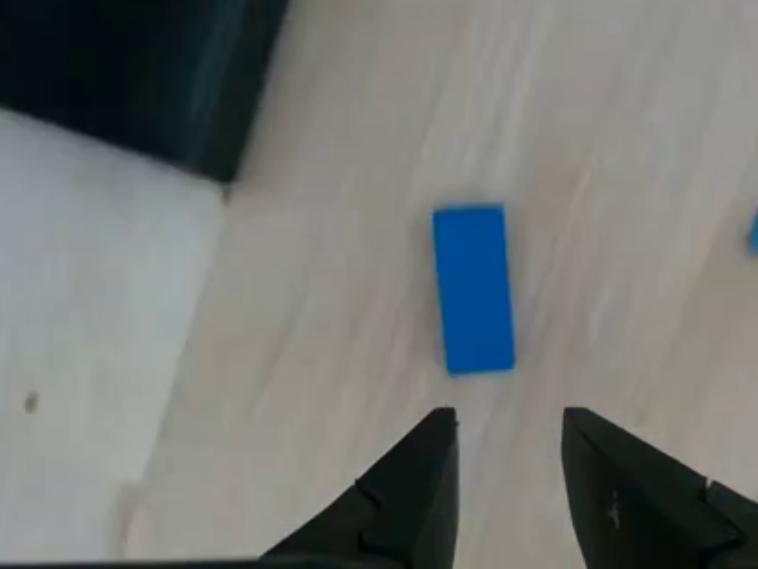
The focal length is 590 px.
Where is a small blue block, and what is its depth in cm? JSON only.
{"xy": [475, 289], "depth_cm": 16.9}
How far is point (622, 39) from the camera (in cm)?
17.0
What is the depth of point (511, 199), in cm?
17.3
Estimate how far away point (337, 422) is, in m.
0.18
